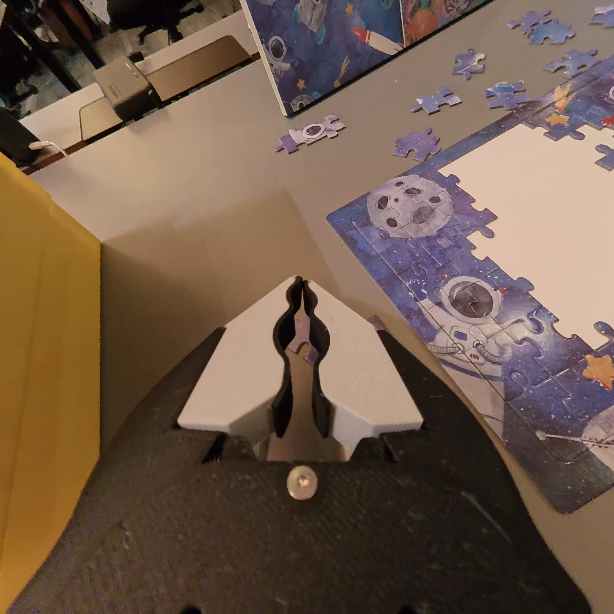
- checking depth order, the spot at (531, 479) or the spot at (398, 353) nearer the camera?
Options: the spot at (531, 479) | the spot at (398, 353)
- the spot at (398, 353)
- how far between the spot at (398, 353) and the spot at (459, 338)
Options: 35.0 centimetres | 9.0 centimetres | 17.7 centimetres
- 9.0 centimetres
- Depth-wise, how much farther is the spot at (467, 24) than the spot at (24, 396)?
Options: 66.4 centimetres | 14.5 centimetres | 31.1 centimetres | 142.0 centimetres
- 14.5 centimetres
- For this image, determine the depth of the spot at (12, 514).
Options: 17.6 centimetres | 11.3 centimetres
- 11.3 centimetres
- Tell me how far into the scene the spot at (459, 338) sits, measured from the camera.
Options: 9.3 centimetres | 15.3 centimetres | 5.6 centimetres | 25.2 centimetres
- 15.3 centimetres
